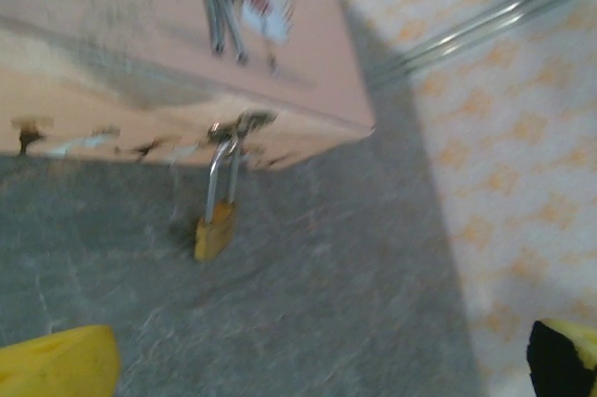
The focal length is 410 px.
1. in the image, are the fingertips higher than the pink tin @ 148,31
No.
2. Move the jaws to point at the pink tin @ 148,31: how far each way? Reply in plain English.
0.063 meters left and 0.059 meters up in the gripper's frame.
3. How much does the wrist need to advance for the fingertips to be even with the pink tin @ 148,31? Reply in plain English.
Something like 0.084 meters.
